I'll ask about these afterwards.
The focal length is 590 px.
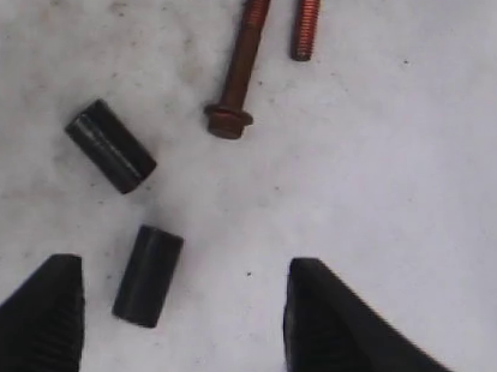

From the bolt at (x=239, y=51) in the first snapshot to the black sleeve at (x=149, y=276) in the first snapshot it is 9 cm.
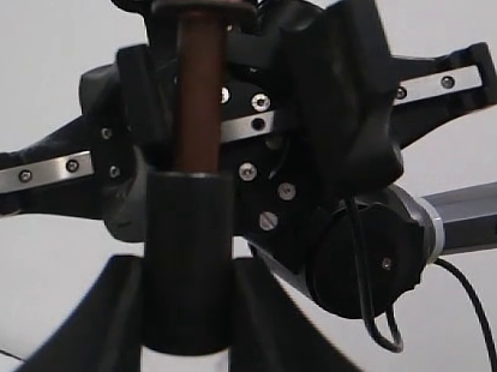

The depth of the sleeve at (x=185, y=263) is 11 cm.
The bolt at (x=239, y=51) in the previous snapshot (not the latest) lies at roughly 24 cm from the camera.
